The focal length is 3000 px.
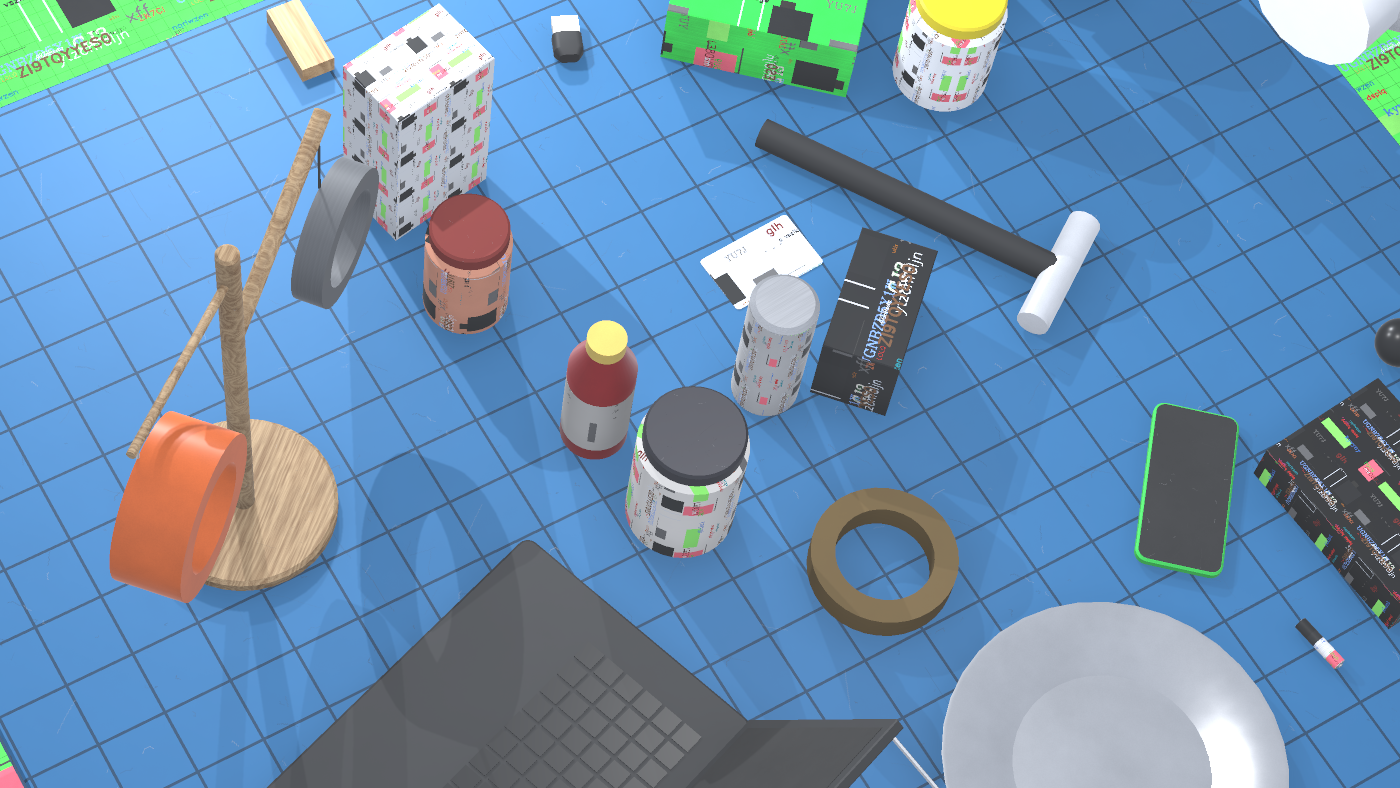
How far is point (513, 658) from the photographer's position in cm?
220.7

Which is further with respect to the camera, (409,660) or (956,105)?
(956,105)

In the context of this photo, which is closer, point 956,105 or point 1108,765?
point 1108,765

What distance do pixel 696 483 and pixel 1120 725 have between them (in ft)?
1.222

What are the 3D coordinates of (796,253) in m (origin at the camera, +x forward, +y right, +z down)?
(2.415, 0.078, -0.113)

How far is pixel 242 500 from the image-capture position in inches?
87.71

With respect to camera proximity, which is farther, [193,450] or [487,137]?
[487,137]

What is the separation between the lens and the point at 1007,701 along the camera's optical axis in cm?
223.4

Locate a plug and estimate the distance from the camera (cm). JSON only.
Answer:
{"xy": [566, 38], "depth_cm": 247.4}

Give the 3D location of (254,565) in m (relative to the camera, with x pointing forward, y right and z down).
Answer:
(2.219, -0.330, 0.127)

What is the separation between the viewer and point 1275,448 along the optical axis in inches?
91.60

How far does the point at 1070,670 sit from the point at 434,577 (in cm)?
48.2

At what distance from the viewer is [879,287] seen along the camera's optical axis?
2.321 meters

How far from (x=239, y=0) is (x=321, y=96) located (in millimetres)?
954

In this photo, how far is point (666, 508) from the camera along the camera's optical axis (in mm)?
2203

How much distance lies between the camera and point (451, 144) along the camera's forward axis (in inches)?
91.68

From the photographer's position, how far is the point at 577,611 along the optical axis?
7.317 ft

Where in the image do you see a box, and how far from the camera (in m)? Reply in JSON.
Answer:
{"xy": [419, 117], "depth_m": 2.256}

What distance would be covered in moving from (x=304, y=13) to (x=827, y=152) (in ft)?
1.457
